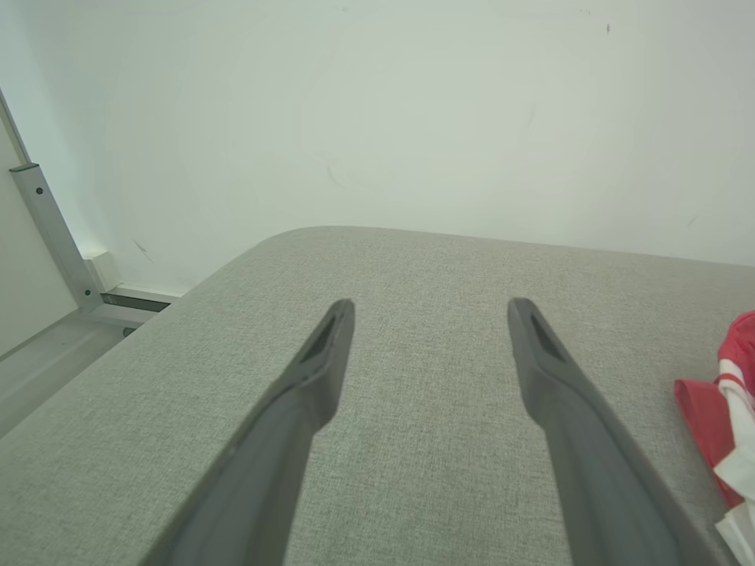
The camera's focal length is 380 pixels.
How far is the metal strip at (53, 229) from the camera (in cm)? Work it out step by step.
Real size ≈ 32.3 cm
Opposite edges: (23, 165), (92, 309)
Size in pixels = √((92 - 23)² + (309 - 165)²) = 160 px
Depth = focal length × real size / size in pixels = 380 × 32.3 / 160 = 76.7 cm
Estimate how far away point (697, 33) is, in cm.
48.0
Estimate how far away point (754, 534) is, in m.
0.17
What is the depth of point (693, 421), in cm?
22.5
